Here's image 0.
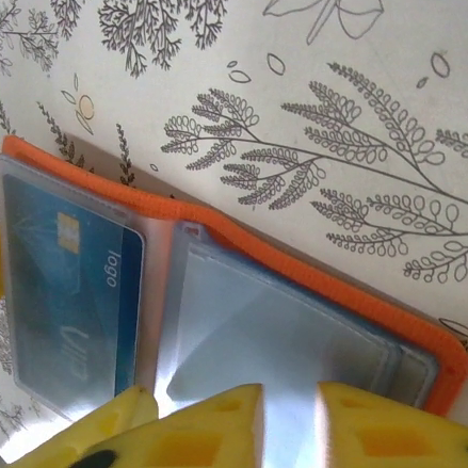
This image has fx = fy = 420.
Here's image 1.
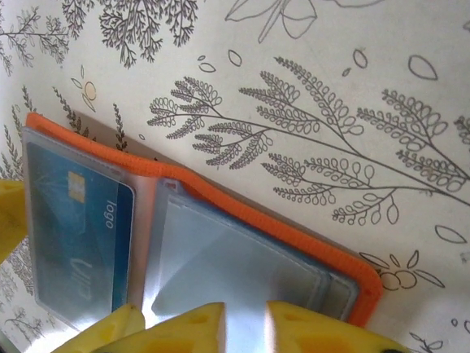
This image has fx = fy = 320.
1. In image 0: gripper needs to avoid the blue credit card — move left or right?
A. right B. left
A. right
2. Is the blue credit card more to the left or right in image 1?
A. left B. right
A. left
